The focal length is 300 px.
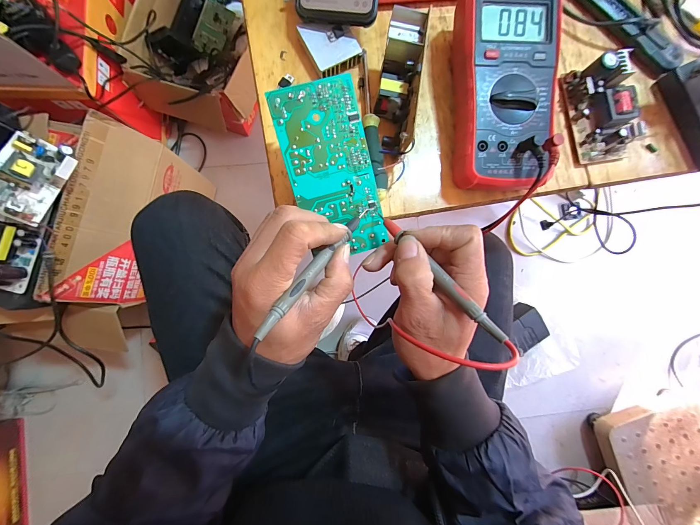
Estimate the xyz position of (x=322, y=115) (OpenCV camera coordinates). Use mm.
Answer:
(-23, -122, 249)

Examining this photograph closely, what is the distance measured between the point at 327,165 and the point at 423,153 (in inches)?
4.48

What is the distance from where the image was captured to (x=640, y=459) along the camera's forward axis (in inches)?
29.89

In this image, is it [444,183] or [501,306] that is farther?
[501,306]

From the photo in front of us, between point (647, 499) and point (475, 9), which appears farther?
point (647, 499)

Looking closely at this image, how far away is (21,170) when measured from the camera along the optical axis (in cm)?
39.9

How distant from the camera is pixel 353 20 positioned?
0.287m

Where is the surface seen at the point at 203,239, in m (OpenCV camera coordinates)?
(-0.173, -0.027, 0.352)

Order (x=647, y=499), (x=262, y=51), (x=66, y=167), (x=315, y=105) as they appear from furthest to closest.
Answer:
(x=647, y=499), (x=66, y=167), (x=262, y=51), (x=315, y=105)

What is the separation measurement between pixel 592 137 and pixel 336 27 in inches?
11.09

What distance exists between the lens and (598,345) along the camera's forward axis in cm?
87.2

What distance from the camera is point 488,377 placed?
0.412 m

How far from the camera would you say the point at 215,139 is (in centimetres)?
85.7

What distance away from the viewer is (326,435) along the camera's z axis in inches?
14.32

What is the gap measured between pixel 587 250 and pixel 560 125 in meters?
0.734

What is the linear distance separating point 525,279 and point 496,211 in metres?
0.216

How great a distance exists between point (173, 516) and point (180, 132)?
2.953ft

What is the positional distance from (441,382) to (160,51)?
0.959 metres

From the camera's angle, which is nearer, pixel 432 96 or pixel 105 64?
pixel 432 96

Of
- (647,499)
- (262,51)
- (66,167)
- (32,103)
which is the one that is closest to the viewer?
(262,51)

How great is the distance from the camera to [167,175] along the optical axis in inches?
23.64

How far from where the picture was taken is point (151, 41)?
707mm

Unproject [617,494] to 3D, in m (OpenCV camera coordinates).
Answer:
(0.619, 0.537, 0.691)
